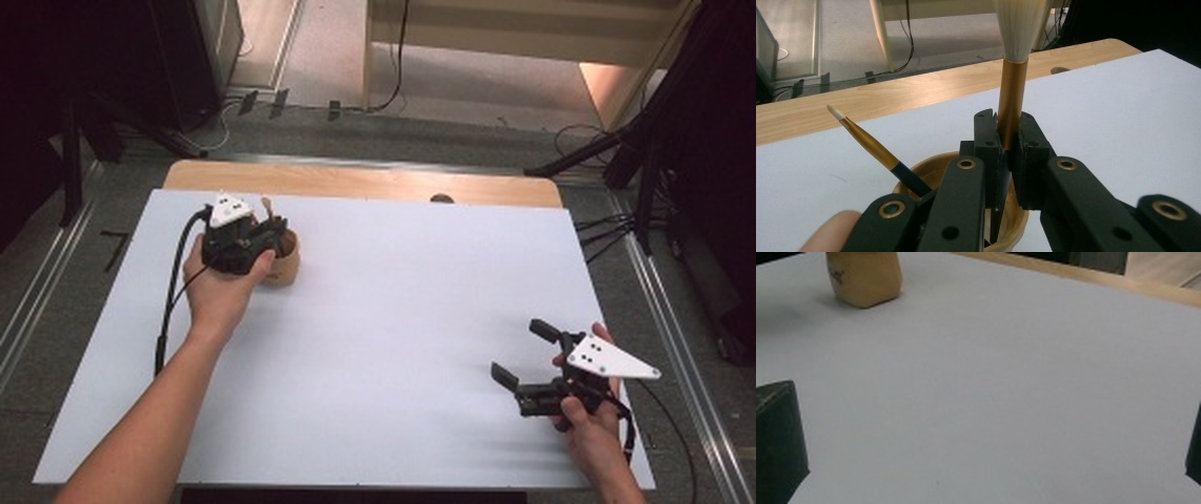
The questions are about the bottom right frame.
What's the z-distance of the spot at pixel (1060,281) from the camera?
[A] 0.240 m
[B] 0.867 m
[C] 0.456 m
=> C
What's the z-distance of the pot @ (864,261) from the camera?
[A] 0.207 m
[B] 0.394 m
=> B
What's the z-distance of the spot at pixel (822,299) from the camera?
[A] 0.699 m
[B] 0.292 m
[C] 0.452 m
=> C
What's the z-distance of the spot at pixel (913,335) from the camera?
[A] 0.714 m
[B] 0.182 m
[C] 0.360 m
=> C
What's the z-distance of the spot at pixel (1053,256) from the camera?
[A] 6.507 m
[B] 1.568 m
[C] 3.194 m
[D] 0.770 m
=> B
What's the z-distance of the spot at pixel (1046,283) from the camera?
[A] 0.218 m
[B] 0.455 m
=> B
